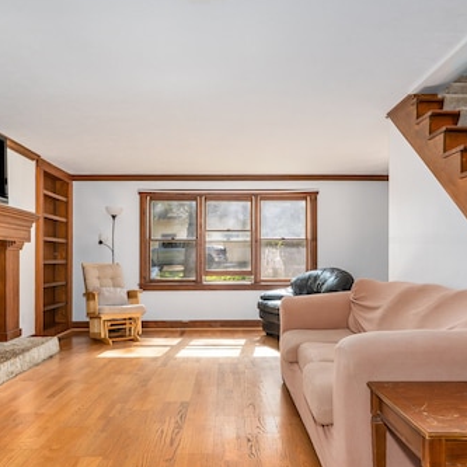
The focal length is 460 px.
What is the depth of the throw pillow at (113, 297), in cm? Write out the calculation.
Endpoints: (98, 296), (127, 296)
Real size ≈ 35.3 cm
Size in pixels = 127 − 98 = 29 px
Distance from the camera = focal length × real size ÷ size in pixels = 460 × 35.3 ÷ 29 = 559.9 cm
